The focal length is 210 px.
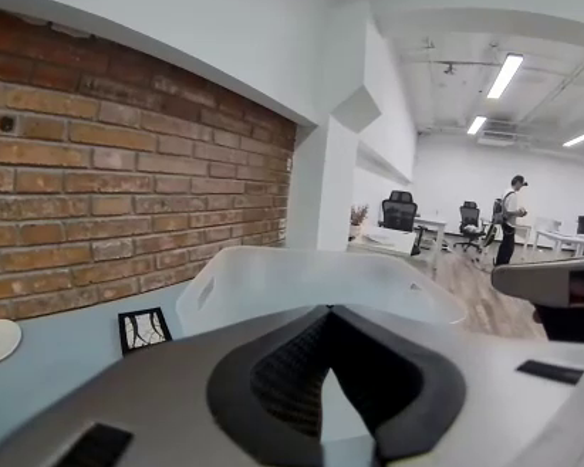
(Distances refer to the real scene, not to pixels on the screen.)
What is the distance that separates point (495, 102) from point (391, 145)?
2738 mm

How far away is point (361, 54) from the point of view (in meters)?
0.73

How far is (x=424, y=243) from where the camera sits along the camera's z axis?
11.994 ft

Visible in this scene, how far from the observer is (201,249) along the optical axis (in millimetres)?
741

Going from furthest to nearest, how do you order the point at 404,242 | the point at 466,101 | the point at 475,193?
the point at 475,193
the point at 466,101
the point at 404,242

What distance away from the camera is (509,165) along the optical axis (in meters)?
3.15

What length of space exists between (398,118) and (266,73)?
2588 mm

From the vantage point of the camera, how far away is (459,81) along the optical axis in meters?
2.13

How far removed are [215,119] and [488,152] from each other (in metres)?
5.51

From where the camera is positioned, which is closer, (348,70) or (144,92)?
(144,92)

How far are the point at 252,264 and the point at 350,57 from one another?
990 millimetres

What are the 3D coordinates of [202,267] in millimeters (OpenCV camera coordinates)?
(-321, 126, 760)

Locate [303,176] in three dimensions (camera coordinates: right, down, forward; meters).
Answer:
(0.053, -0.277, 1.016)

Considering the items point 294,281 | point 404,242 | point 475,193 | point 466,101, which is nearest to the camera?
point 294,281

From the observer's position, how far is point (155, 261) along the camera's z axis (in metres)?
0.61

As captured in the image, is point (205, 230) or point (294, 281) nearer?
point (294, 281)

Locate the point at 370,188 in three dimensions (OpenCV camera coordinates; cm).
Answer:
(90.7, -52.0, 233.0)

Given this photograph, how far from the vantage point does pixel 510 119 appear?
2.69m

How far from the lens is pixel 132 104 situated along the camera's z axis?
44.2 centimetres

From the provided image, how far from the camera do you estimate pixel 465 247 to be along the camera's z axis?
389.3 centimetres

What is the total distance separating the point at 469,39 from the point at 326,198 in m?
2.61

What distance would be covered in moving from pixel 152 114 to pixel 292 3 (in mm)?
700
